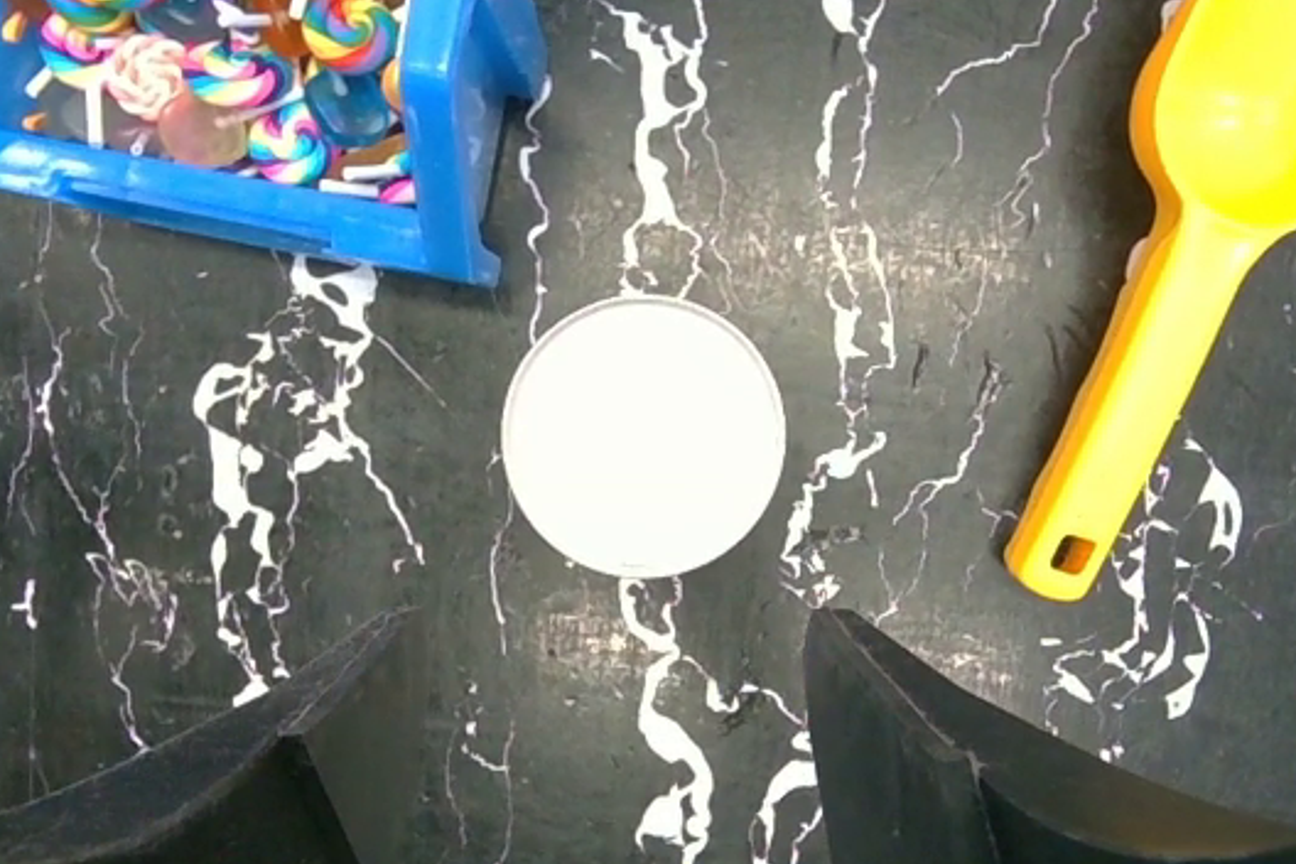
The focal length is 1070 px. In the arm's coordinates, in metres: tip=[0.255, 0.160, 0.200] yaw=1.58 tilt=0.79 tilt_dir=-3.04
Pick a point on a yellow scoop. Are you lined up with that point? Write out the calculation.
Yellow scoop: pixel (1294, 40)
Spot straight below the gripper: (669, 506)
Error right in the image: about 0.164 m
Error up in the image: about 0.124 m
Image right, in the arm's axes = (cos(yaw), sin(yaw)) = (cos(1.58), sin(1.58)) = (-0.009, 1.000)
Image up, in the arm's axes = (-sin(yaw), cos(yaw)) = (-1.000, -0.009)
Move = error right * image right + error up * image up = 0.164 * (-0.009, 1.000) + 0.124 * (-1.000, -0.009) = (-0.125, 0.163) m
Goal = tip + move = (0.255, 0.160) + (-0.125, 0.163) = (0.130, 0.323) m
Distance to move = sqrt((-0.125)^2 + 0.163^2) = 0.205 m
Lined up (within 0.02 m)? 0.205 >= 0.02, so no
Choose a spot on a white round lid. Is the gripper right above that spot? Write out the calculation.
White round lid: pixel (644, 408)
Spot straight below the gripper: (669, 506)
Error right in the image: about -0.008 m
Error up in the image: about 0.029 m
Image right, in the arm's axes = (cos(yaw), sin(yaw)) = (cos(1.58), sin(1.58)) = (-0.009, 1.000)
Image up, in the arm's axes = (-sin(yaw), cos(yaw)) = (-1.000, -0.009)
Move = error right * image right + error up * image up = -0.008 * (-0.009, 1.000) + 0.029 * (-1.000, -0.009) = (-0.029, -0.008) m
Goal = tip + move = (0.255, 0.160) + (-0.029, -0.008) = (0.226, 0.152) m
Distance to move = sqrt((-0.029)^2 + (-0.008)^2) = 0.030 m
Lined up (within 0.02 m)? 0.030 >= 0.02, so no
